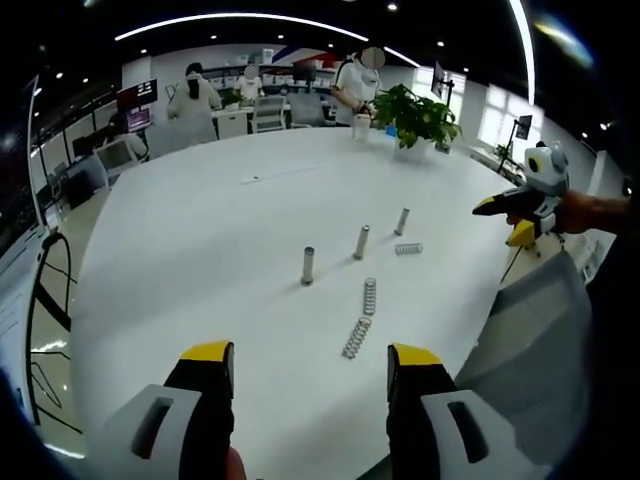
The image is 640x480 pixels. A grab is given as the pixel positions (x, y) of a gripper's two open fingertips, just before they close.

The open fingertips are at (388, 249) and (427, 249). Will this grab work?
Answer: Yes

